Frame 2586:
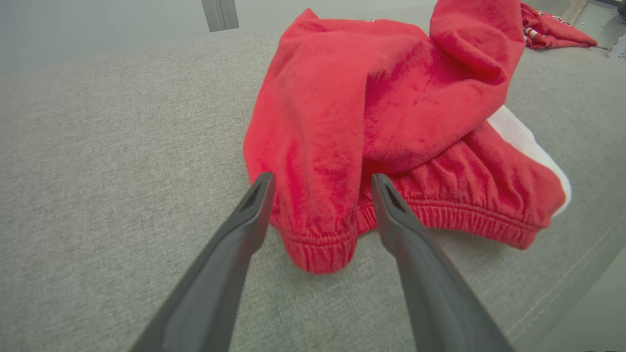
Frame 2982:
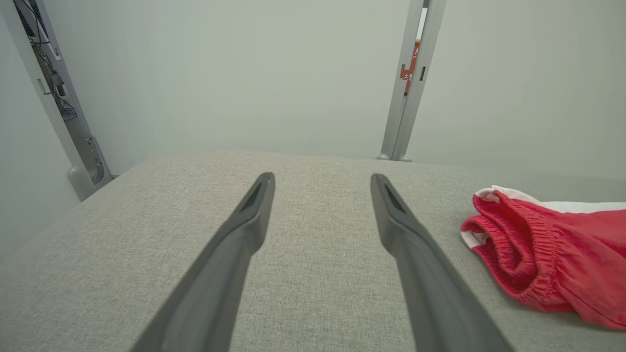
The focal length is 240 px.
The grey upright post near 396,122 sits 27.3 inches from the camera.
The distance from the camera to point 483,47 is 22.7 inches.
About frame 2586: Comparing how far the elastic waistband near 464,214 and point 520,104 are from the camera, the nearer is the elastic waistband near 464,214.
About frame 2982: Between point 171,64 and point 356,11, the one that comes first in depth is point 356,11.
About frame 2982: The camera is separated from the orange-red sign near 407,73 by 24.6 inches.
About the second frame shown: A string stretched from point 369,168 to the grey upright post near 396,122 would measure 13.8 inches.
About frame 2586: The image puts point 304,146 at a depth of 4.5 inches.
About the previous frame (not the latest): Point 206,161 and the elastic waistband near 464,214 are 6.4 inches apart.
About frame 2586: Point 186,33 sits 23.3 inches from the camera.
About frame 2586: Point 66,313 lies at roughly 4.2 inches from the camera.
